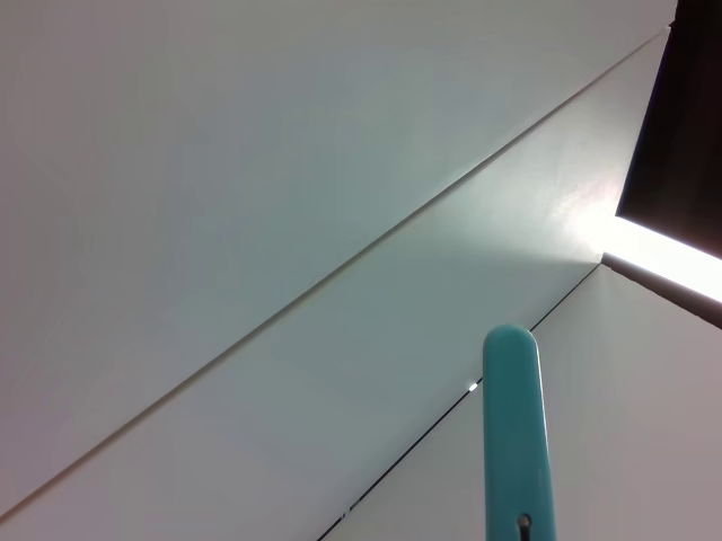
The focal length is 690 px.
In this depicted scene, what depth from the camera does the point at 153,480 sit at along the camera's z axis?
0.51 metres

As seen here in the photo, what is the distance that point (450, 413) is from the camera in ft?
2.94

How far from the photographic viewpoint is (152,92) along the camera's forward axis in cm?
33.8

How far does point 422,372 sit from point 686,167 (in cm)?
242.6

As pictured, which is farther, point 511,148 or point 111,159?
point 511,148

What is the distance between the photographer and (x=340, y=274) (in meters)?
0.54

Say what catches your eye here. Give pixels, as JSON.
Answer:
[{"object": "teal handle", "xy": [512, 427]}]

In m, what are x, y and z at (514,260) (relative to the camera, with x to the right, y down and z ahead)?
(0.186, -0.014, 0.793)

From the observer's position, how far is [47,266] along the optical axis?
0.35m

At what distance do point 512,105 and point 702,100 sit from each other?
2.35 meters

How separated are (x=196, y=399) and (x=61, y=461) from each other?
0.314ft

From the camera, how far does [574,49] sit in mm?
644

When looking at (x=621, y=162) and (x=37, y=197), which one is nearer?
(x=37, y=197)

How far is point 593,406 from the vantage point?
0.87 metres

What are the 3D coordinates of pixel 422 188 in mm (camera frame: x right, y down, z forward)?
(56, -69, 561)

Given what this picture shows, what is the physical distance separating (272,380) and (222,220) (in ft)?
0.58

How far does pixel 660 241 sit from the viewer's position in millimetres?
2749

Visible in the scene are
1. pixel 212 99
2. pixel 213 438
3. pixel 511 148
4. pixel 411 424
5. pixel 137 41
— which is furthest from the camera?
pixel 411 424
